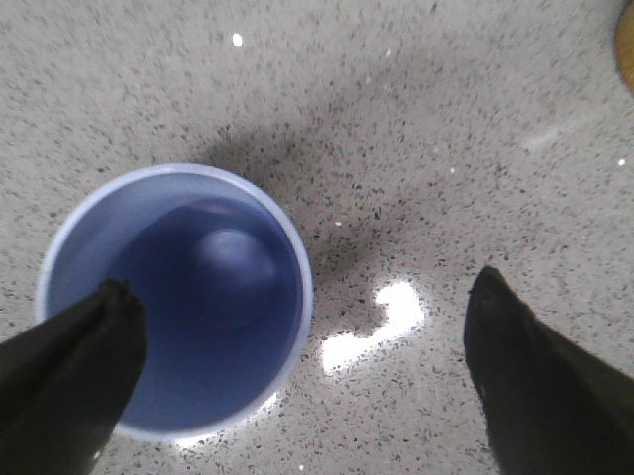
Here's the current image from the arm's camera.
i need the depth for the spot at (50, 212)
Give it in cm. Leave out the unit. 25
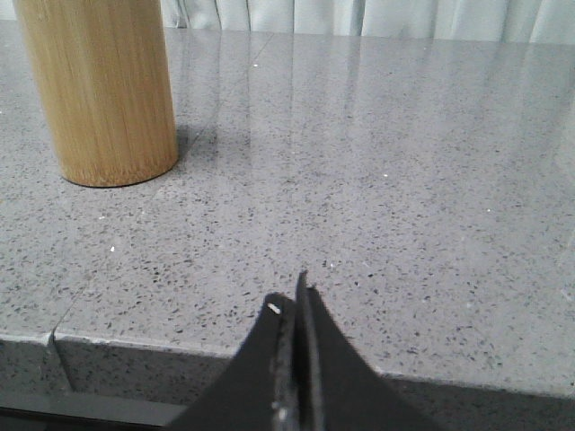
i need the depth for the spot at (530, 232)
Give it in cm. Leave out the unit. 25
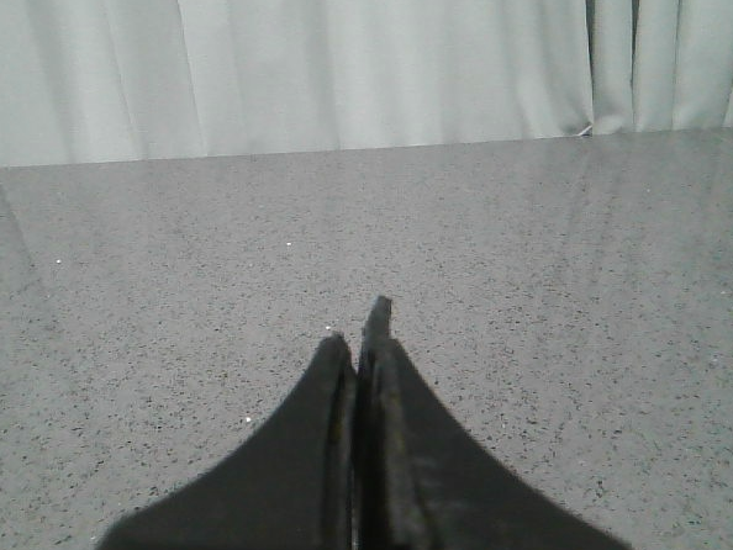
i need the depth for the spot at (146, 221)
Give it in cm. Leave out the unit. 65
